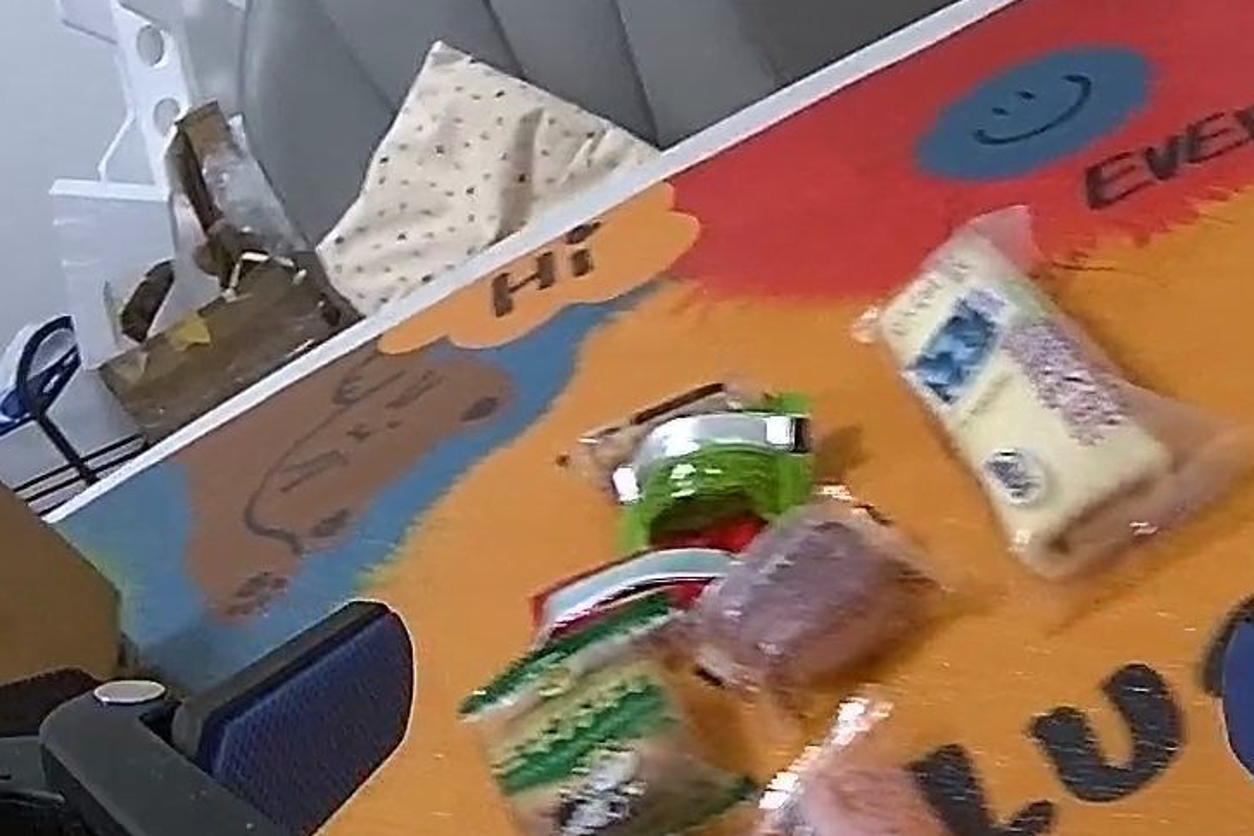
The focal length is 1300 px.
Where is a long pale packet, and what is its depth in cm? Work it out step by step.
Position in the image: (1032, 403)
Endpoints: (968, 472), (1098, 345)
Size in pixels = √((1098 − 968)² + (472 − 345)²) = 182 px
Actual size ≈ 4.4 cm
Distance from the camera = focal length × actual size ÷ size in pixels = 1300 × 4.4 ÷ 182 = 31.4 cm
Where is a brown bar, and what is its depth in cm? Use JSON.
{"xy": [816, 601], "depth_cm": 28.9}
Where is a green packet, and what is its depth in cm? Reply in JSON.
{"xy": [721, 481], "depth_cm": 34.5}
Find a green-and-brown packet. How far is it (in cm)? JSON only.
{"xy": [608, 748], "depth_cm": 27.9}
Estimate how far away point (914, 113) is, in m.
0.532
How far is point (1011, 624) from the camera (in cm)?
29.0
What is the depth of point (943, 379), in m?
0.340
